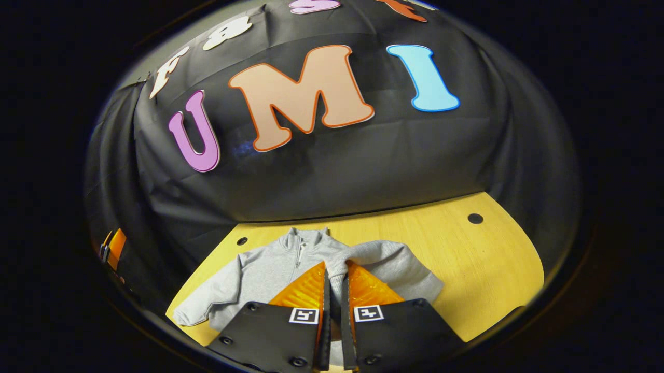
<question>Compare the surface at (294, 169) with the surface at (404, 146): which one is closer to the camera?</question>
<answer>The surface at (404, 146)</answer>
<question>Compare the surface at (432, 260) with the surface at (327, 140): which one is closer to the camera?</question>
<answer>The surface at (432, 260)</answer>
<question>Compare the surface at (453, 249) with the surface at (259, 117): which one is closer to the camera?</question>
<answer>The surface at (453, 249)</answer>
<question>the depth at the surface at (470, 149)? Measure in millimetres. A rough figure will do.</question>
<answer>393 millimetres</answer>
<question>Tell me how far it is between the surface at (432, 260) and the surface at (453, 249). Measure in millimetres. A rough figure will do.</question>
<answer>73 millimetres</answer>
